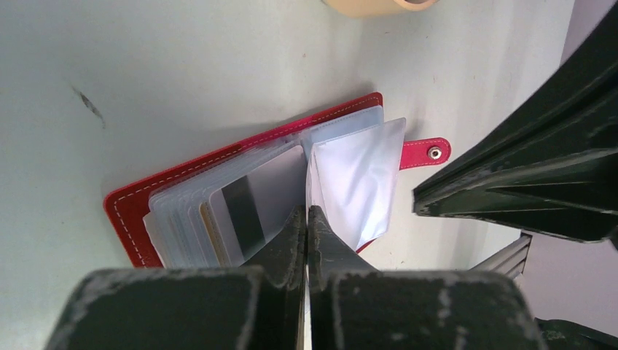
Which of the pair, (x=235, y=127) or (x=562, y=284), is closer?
(x=235, y=127)

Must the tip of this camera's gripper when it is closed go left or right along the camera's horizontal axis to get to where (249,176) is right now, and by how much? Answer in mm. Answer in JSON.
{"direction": "left", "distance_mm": 23}

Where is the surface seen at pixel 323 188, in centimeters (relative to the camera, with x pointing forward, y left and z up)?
(17.0, -0.7, -0.7)

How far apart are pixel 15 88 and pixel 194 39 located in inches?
2.28

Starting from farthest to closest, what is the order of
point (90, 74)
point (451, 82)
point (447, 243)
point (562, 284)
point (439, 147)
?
point (562, 284) → point (447, 243) → point (451, 82) → point (439, 147) → point (90, 74)

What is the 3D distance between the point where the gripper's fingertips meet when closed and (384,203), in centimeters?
7.2

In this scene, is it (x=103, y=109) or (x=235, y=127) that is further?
(x=235, y=127)

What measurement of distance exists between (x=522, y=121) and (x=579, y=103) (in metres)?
0.018

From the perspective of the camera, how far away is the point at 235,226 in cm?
12.4

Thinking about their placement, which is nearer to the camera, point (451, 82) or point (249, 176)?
point (249, 176)

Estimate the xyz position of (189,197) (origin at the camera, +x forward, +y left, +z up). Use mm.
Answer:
(112, 43, -7)

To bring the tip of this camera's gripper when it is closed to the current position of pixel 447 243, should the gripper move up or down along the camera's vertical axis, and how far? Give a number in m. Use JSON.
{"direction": "down", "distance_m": 0.053}

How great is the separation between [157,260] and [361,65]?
14.9 cm

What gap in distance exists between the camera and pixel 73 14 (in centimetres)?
9.6

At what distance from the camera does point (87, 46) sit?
0.100 metres

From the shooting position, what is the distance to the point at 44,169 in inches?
3.90

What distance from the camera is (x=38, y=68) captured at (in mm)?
94

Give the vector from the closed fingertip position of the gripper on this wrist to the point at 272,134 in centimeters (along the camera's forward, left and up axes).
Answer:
(0.3, 1.7, 3.8)

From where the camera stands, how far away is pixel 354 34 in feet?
0.583

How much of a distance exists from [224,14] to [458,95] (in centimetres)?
22.4

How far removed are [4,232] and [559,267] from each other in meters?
0.729

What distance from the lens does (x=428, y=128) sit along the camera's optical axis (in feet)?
0.835

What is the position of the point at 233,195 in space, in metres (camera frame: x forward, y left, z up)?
(0.121, 0.030, -0.007)

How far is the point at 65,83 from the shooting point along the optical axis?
98 millimetres

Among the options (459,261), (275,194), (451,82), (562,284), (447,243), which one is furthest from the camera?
(562,284)

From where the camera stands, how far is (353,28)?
176 mm

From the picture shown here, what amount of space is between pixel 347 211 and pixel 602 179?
0.116 metres
